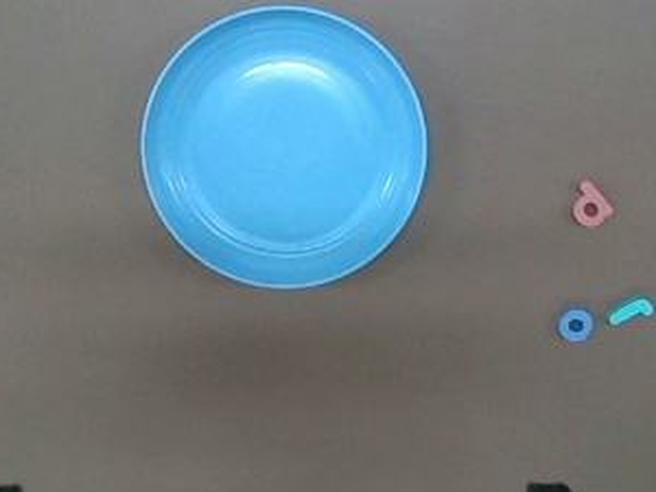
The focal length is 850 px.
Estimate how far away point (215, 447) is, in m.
0.651
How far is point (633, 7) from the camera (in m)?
0.601
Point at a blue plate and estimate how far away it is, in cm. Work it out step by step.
Position in the image: (283, 145)
Endpoints: (141, 148), (427, 148)
Span in pixels = 427 - 141 = 286 px
Real span: about 19.9 cm
Depth = focal length * real span / span in pixels = 850 * 19.9 / 286 = 59.1 cm
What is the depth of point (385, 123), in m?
0.603
